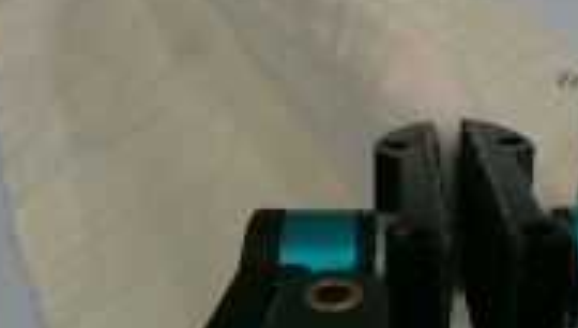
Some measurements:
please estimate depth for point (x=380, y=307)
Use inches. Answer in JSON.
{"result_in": 2.6}
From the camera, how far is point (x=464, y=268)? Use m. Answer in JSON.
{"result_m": 0.104}
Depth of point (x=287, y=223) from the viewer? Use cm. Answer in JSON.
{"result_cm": 8.9}
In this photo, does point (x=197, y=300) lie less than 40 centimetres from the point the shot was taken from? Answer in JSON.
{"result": true}
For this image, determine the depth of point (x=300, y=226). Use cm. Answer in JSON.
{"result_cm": 8.8}
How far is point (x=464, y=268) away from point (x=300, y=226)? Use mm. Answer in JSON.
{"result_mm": 30}
